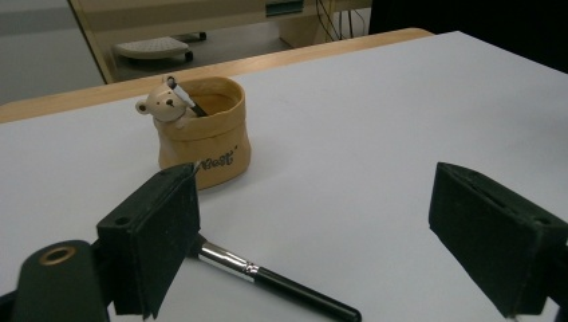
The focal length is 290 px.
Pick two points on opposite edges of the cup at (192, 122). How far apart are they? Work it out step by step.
Actual span ~ 9.9 cm
Edge pixels: (187, 81), (201, 190)
Apparent span = sqrt((201 - 187)**2 + (190 - 81)**2) = 110 px
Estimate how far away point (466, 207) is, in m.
0.080
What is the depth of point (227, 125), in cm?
23.1
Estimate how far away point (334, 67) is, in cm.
45.8
